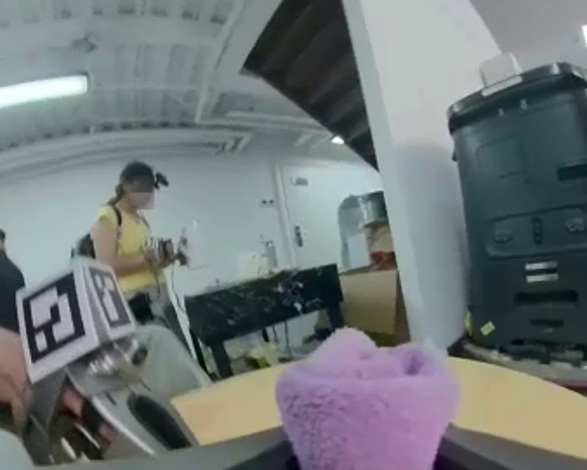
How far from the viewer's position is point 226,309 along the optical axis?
0.759m

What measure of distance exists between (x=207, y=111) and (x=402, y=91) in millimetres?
2371

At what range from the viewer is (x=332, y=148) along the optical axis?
4330mm

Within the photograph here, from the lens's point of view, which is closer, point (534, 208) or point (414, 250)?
point (534, 208)

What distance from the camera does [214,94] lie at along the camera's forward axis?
8.522 ft

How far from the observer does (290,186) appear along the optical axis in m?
3.951

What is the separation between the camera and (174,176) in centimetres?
331.2

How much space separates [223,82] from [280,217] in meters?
1.877

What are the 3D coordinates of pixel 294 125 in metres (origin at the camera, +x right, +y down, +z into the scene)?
(-0.027, -1.387, 3.385)

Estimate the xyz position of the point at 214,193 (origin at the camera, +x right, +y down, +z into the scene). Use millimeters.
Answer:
(-1005, -534, 3487)

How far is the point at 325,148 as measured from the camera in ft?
14.062

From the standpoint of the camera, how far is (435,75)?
115.9 cm

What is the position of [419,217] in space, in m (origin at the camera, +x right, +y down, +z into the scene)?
(0.461, -0.078, 0.913)

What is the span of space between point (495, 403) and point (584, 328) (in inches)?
27.39

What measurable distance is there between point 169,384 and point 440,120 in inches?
58.97

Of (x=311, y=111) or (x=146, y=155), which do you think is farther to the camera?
(x=146, y=155)

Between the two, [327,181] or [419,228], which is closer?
[419,228]

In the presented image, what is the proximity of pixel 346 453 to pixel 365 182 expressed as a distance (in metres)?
4.712

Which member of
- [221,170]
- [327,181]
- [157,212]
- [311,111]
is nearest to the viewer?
[311,111]

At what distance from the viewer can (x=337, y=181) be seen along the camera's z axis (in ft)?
14.038

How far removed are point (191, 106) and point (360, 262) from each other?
103.34 inches

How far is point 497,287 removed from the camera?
68.4cm

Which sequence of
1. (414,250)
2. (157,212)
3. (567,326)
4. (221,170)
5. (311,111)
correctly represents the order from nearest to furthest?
(567,326)
(414,250)
(311,111)
(157,212)
(221,170)
